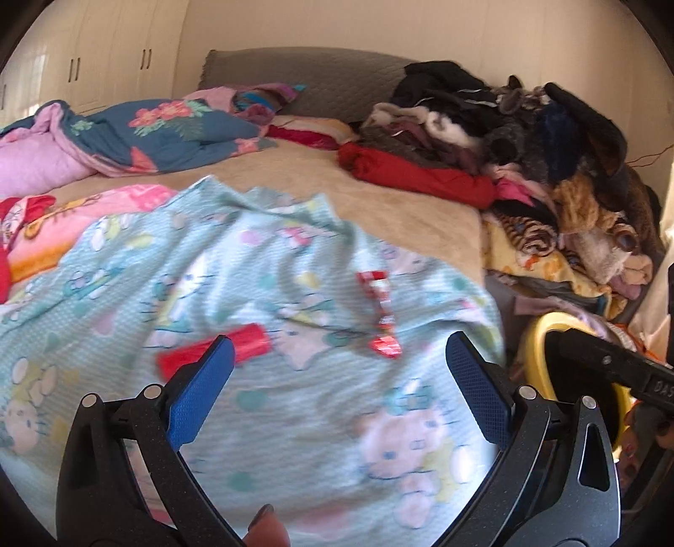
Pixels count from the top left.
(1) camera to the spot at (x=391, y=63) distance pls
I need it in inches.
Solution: about 44.1 in
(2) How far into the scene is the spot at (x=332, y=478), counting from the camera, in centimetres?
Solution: about 13.7 cm
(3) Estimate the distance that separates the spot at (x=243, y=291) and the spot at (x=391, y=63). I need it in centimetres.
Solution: about 152.7 cm
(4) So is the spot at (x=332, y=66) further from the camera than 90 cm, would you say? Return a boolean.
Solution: true
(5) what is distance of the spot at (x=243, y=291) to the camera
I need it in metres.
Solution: about 0.271 m
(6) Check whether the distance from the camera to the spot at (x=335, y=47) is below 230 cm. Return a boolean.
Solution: true
